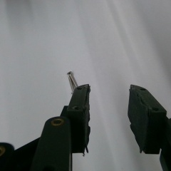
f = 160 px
Pick the nearer of the screws at (72, 81) and the surface at (157, 147).

The surface at (157, 147)

In this picture, how far from the camera is the surface at (121, 70), in centimetres?

Around 19.4 cm

Work out how far the surface at (105, 109) is from the screws at (72, 81). Answer in centimetres.

Around 5.6 cm

Please estimate how far the surface at (157, 147) lies from the surface at (98, 139). Answer in centimetres.

Around 10.7 cm

Tell me the distance between the camera and the surface at (165, 100). Answer in centimetres.

Around 17.3 cm

What depth would a depth sensor at the camera report for the surface at (137, 125), in centimetres?

Around 8.2 cm

need distance the surface at (151, 17) to the surface at (137, 125)
Answer in centimetres.

Around 18.5 cm

